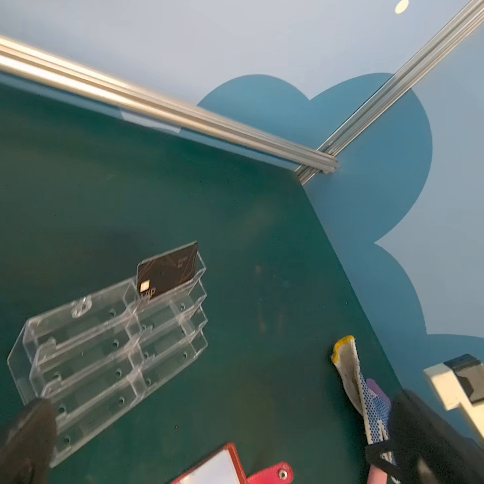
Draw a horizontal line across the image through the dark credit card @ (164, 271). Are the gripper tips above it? no
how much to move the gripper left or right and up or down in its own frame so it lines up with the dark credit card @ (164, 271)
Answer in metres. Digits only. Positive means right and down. (-0.062, 0.142)
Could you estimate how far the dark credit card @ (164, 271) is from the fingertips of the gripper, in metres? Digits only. 0.283
